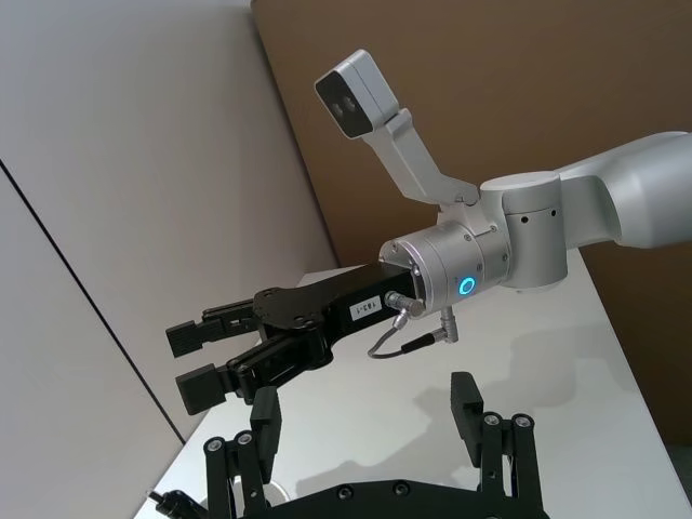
Input: From this vantage point, how far off is the point at column 266, row 176? [m] Just the number.
Output: 0.843
Input: From this vantage point, how far off is the point at column 304, row 58? [m] Just the number.
Output: 0.816
Input: From this vantage point, how far off is the point at column 387, row 495? [m] Just the number.
Output: 0.119
Input: From this vantage point, how far off is the point at column 554, row 128? [m] Just the number.
Output: 0.715
